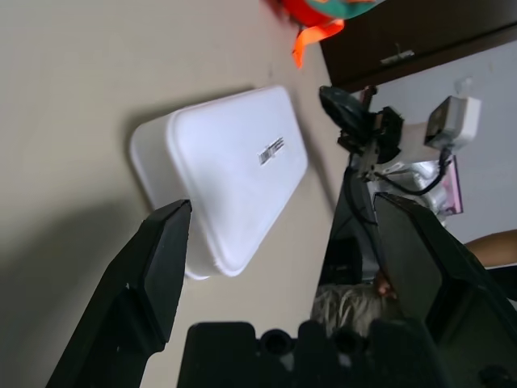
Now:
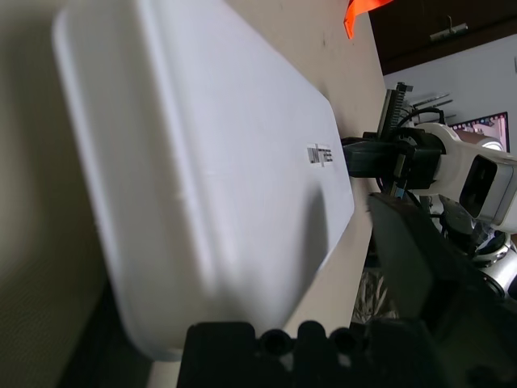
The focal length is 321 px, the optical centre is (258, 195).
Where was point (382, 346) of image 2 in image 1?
on the gripper
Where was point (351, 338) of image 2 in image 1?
on the gripper
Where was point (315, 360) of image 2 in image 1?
on the gripper
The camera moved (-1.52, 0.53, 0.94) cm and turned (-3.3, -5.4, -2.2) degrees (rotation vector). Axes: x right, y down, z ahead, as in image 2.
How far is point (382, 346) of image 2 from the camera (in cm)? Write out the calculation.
Match in image 1: it moves with the camera, so can't triangulate
Depth ~ 6.1 cm
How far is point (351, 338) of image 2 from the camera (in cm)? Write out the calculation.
Match in image 1: it moves with the camera, so can't triangulate
Depth ~ 6.5 cm
